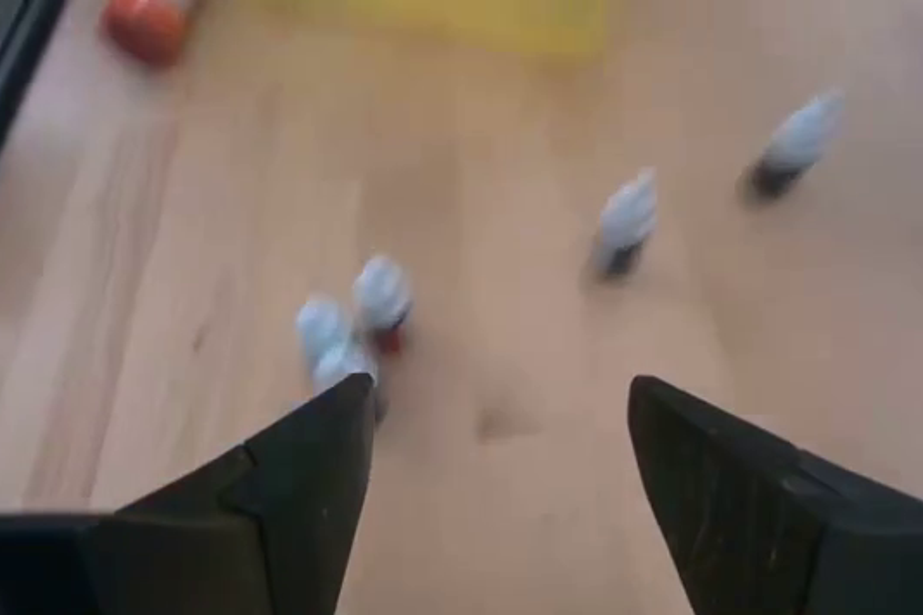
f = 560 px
What is the separation between the fingertips and the orange bottle, in cm? No need to be exact. -> 29
